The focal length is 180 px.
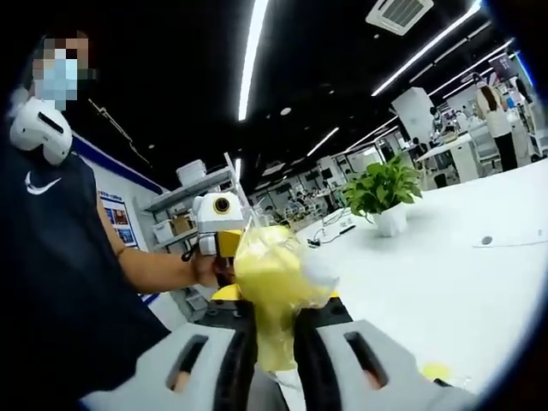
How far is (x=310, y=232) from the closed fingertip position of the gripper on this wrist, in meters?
1.436

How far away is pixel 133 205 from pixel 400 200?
287.8 cm

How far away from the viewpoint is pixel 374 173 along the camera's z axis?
617mm

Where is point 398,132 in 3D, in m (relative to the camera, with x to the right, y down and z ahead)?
(3.931, -2.223, 4.461)

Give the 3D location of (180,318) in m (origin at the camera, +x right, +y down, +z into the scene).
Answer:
(-1.281, 1.567, 1.802)

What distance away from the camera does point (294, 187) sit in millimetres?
5848

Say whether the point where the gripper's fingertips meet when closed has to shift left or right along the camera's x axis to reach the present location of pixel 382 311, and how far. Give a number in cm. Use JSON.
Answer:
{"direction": "right", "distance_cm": 24.1}

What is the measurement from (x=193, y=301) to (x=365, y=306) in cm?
264.2

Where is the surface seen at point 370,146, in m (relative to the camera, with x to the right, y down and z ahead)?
(2.964, -1.719, 4.896)

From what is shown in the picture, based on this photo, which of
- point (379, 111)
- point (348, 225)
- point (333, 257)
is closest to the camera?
point (333, 257)

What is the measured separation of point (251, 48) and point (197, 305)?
3.418m

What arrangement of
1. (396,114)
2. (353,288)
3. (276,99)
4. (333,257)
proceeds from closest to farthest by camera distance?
(353,288), (333,257), (276,99), (396,114)

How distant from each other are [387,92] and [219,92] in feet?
14.687

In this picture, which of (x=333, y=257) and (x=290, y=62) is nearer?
(x=333, y=257)

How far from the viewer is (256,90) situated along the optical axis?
2508 millimetres

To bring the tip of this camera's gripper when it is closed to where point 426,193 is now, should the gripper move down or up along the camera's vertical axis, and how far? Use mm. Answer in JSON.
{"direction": "up", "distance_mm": 109}

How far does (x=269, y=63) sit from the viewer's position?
2.007 meters

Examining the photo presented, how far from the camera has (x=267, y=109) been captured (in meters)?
3.137

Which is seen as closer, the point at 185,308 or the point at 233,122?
the point at 185,308

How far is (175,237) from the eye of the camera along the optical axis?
6.796ft

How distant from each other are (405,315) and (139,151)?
3674mm

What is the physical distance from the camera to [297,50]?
6.094ft

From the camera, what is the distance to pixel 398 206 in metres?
0.600

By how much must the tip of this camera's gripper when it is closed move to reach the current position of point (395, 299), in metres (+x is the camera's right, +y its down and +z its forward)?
(0.283, 0.184, 0.195)

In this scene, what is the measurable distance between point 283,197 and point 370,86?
4171mm

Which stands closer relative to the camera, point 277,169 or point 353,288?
point 353,288

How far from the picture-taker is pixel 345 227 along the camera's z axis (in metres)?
1.146
